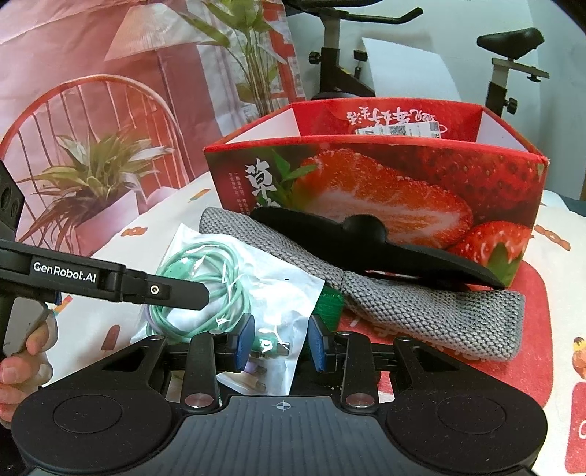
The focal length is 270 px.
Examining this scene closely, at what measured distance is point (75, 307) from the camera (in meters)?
0.306

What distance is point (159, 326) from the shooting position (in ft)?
0.580

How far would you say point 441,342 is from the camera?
14.9 cm

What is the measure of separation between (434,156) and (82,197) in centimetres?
50.4

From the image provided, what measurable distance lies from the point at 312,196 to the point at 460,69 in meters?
1.062

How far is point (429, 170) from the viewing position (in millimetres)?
166

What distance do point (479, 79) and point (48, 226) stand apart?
1.367 meters

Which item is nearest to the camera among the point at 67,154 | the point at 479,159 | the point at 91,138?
the point at 479,159

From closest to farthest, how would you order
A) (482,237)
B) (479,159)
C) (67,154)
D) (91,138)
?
(479,159) < (482,237) < (67,154) < (91,138)

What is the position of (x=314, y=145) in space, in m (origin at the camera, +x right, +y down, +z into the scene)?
(0.026, -0.085, 0.197)

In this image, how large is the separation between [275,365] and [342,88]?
3.188 ft

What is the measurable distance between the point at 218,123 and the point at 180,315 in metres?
0.556

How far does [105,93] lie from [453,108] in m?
0.566

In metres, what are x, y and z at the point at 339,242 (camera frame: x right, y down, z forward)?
(0.043, -0.009, 0.192)

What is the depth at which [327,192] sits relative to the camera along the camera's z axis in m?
0.220

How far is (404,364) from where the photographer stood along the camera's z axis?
0.228 ft

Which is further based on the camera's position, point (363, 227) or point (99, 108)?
point (99, 108)

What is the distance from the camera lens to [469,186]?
15.7 cm

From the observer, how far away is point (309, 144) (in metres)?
0.198

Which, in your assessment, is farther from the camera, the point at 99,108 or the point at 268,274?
the point at 99,108

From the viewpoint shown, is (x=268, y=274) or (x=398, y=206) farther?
(x=398, y=206)

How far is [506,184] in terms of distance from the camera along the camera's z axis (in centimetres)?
13.9

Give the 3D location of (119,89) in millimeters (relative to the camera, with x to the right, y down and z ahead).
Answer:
(-296, -307, 371)
